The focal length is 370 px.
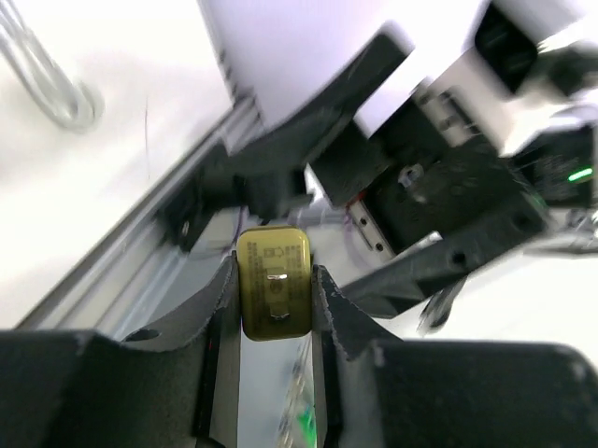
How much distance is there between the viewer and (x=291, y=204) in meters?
0.448

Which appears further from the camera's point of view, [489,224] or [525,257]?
[525,257]

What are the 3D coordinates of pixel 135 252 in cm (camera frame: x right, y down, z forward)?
(-17.3, 2.8, 38.6)

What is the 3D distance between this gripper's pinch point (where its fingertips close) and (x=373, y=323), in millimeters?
71

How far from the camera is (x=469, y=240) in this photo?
17.5 cm

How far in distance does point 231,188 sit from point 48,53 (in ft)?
0.747

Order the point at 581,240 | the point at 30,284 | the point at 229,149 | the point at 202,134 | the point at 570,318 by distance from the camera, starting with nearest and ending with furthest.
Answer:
the point at 30,284 < the point at 202,134 < the point at 229,149 < the point at 581,240 < the point at 570,318

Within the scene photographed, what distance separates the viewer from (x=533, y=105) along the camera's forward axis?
17.9 cm

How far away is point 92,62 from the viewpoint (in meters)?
0.355

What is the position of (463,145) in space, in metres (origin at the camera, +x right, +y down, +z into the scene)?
(0.086, -0.042, 0.189)

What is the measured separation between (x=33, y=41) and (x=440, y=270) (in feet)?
1.181

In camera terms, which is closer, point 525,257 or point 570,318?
point 525,257

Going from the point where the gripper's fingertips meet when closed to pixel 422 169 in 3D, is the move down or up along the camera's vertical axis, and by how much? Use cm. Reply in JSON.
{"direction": "up", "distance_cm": 5.1}

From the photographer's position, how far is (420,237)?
0.720 ft

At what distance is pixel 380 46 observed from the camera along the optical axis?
7.78 inches

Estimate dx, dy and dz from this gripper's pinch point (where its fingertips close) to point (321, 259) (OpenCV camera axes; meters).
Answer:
(0.074, 0.076, 0.875)

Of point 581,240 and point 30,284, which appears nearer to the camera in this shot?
point 30,284

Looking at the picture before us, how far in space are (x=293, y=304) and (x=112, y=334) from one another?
318mm

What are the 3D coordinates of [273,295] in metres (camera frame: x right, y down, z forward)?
(-0.007, 0.020, 0.105)

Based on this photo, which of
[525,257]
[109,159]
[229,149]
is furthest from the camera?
[525,257]

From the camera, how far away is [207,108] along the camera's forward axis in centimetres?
55.2

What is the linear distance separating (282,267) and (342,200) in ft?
0.400

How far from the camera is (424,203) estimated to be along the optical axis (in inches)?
8.21

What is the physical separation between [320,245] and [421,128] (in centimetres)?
78.9

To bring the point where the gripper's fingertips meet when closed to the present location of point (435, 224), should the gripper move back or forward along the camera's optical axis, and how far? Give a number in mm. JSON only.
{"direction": "forward", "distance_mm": 57}

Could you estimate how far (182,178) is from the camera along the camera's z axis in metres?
0.467

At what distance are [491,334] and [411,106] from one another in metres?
1.006
